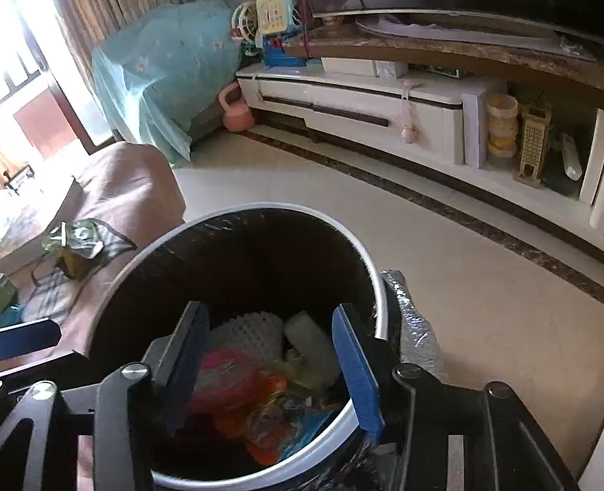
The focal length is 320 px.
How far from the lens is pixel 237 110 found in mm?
1564

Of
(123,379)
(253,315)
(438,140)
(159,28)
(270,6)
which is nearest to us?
(123,379)

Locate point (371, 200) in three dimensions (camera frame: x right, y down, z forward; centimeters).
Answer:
(22.2, -14.2, 101.0)

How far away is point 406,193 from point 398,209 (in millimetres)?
71

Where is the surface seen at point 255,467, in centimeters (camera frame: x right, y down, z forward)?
(-2.5, 14.0, 16.6)

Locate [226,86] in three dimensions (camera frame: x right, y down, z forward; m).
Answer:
(-0.378, -0.824, 1.497)

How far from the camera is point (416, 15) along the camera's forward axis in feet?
2.621

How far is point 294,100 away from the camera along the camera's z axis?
1.237 meters

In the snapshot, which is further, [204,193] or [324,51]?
[204,193]

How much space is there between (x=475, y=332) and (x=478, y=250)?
23.9cm

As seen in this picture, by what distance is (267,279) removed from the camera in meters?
0.280

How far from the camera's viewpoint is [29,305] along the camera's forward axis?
281 millimetres

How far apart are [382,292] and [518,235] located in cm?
81.1

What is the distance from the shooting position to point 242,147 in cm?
151.9

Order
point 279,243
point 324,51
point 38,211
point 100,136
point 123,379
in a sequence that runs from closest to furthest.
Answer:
point 123,379 → point 279,243 → point 38,211 → point 324,51 → point 100,136

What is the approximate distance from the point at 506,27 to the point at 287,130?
1096 millimetres

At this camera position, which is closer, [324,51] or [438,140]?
[438,140]

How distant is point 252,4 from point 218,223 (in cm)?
150.8

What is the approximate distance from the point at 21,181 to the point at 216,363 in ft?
12.981

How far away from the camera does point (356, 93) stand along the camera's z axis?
3.138 ft

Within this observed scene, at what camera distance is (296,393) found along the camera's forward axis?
0.203 m

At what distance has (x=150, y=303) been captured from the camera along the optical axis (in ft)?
0.794

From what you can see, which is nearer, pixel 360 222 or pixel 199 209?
pixel 360 222
